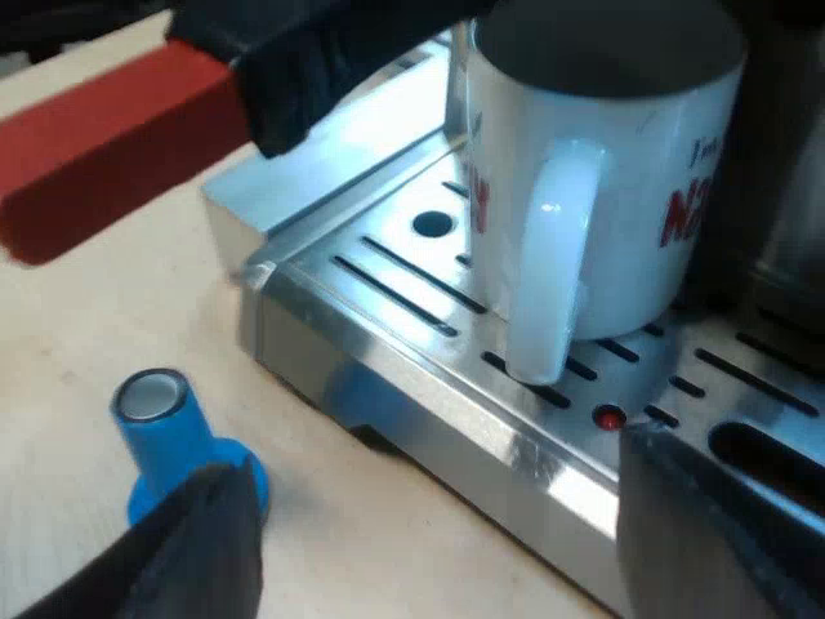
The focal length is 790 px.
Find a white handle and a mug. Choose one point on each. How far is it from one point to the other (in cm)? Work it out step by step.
White handle: pixel (565, 187), depth ≈ 20.2 cm
Mug: pixel (600, 99), depth ≈ 20.8 cm
Difference in the image plane ≈ 2.6 cm
Depth difference = 20.8 - 20.2 = 0.6 cm
Total distance = √(difference in the image plane² + depth difference²) = √(2.6² + 0.6²) = 2.7 cm
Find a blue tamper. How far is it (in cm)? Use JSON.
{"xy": [164, 428], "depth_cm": 24.7}
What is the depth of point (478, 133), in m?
0.24
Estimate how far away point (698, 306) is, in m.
0.28
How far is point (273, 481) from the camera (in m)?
0.31
